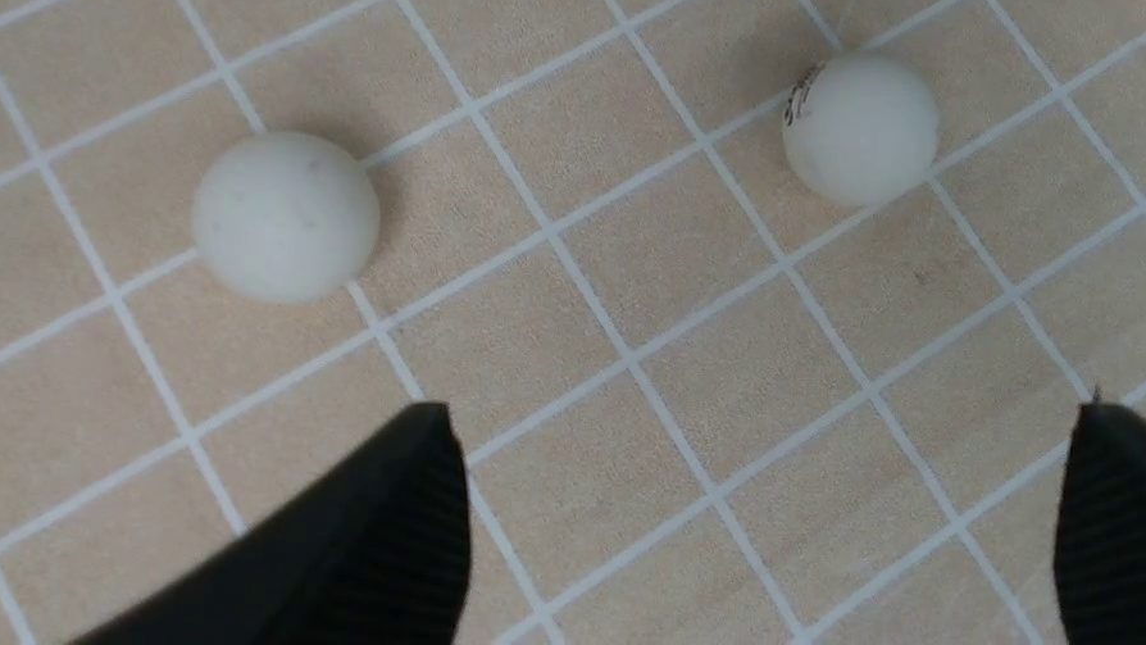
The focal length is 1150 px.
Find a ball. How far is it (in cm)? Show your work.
Pixel: (283, 217)
Edges: (286, 132), (286, 303)
Span in the image = 303 - 132 = 171 px
Real span ~ 3.8 cm
Depth = focal length * real span / span in the image = 1150 * 3.8 / 171 = 25.6 cm
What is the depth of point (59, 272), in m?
0.277
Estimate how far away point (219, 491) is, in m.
0.267
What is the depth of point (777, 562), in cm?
28.0
